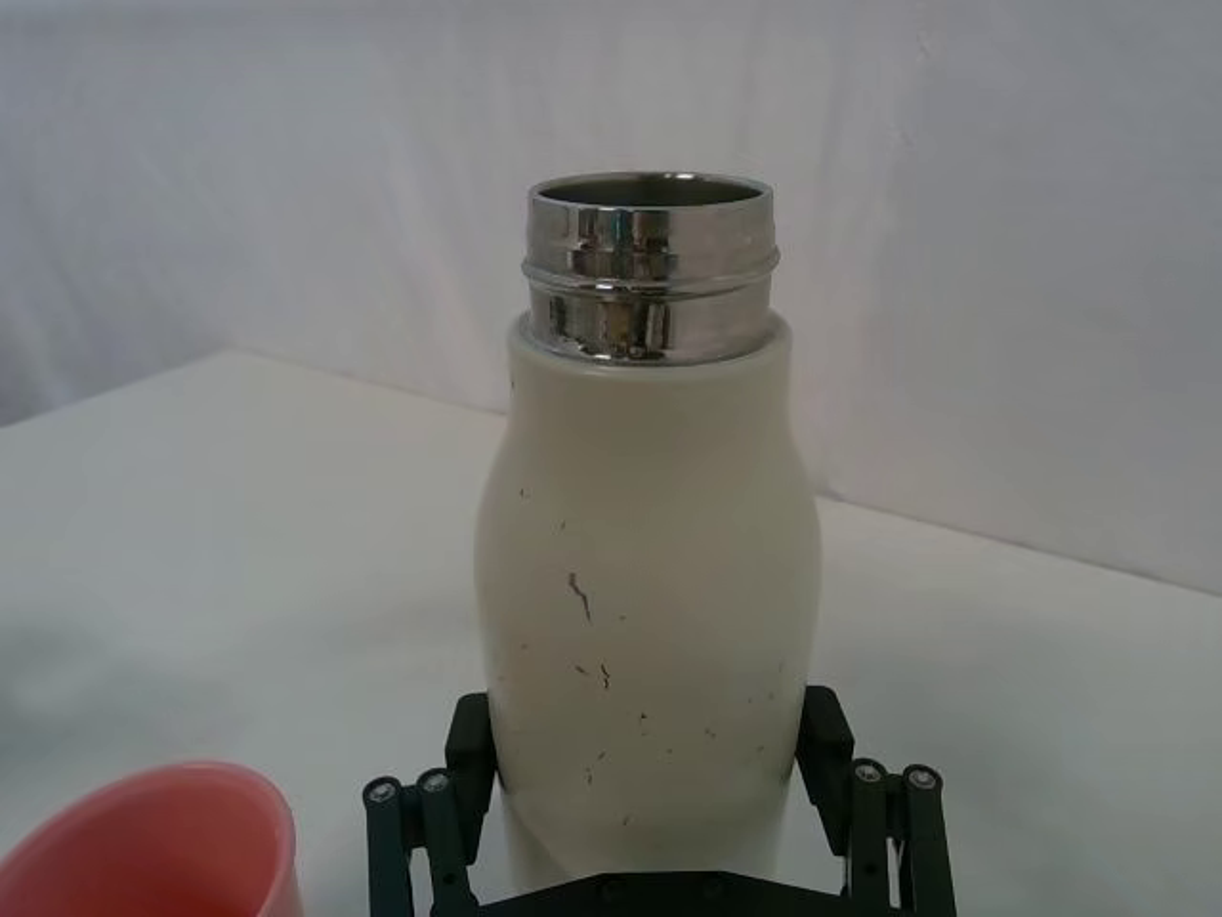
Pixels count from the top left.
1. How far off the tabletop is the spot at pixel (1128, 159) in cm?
21 centimetres.
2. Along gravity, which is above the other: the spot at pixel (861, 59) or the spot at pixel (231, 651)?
The spot at pixel (861, 59).
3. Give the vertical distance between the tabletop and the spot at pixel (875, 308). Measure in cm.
13 centimetres.
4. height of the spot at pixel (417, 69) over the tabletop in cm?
25 centimetres.
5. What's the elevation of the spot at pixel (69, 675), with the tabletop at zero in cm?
0 centimetres.
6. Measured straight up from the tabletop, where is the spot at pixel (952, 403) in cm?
8 centimetres.
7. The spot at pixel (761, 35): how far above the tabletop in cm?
26 centimetres.
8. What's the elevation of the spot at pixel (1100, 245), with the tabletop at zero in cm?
17 centimetres.
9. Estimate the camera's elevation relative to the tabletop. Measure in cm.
24 centimetres.
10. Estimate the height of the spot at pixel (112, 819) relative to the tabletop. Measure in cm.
8 centimetres.
